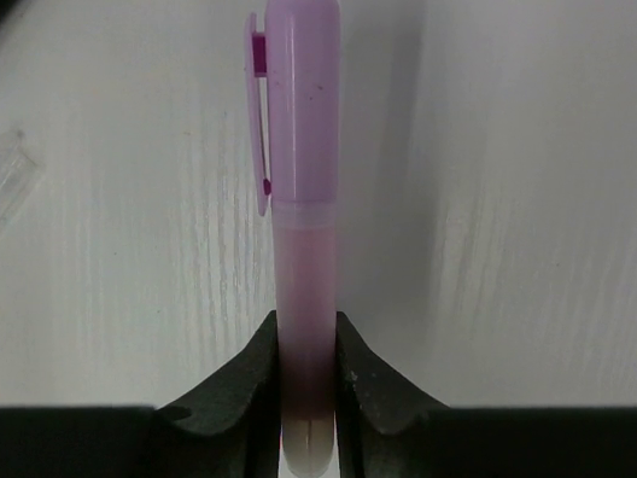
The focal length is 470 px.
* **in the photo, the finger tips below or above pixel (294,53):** below
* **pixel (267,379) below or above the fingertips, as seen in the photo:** below
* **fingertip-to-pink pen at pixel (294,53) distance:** 87 mm
